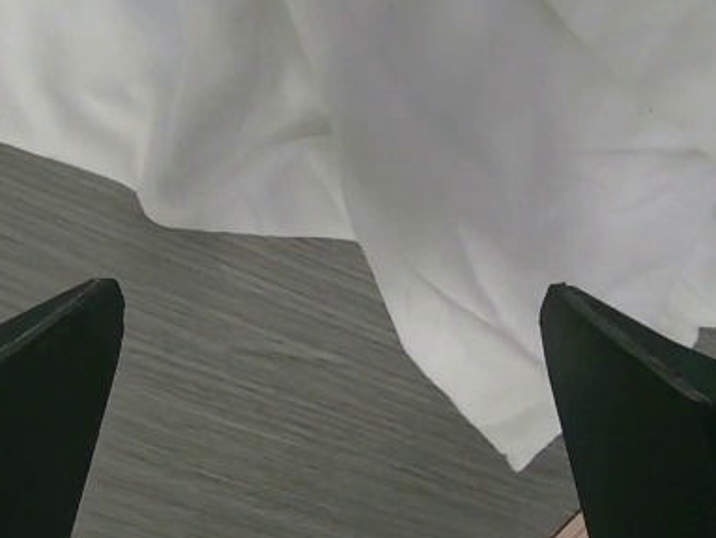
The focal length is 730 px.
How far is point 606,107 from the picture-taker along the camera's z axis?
15.5 cm

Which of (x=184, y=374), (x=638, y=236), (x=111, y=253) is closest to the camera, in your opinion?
(x=638, y=236)

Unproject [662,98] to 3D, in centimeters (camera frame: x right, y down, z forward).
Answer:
(6.4, -3.6, 15.1)

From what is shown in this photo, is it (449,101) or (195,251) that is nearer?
(449,101)

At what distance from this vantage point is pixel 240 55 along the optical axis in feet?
0.503

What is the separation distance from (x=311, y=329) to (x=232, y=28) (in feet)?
0.296

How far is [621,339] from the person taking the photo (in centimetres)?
11.1

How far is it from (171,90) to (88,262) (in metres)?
0.060

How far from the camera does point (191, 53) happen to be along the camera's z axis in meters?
0.154

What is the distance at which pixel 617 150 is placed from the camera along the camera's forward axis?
160 mm

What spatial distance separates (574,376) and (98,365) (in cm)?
8.6

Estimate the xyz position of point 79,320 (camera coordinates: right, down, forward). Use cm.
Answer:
(-4.8, 0.9, 12.5)

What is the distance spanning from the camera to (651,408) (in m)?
0.100

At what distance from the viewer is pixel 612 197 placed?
168 millimetres

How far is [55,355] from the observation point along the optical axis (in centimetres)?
11.5

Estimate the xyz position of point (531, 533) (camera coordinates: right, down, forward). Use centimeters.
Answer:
(5.9, 9.0, 25.9)

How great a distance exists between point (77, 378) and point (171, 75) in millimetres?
70

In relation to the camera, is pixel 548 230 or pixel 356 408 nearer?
pixel 548 230

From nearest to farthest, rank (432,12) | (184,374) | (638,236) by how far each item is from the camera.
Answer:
(432,12) → (638,236) → (184,374)

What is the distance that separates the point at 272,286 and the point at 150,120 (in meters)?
0.057

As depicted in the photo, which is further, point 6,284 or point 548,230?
point 6,284

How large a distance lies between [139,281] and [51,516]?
90 mm

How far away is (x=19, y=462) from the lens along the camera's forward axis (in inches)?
4.11
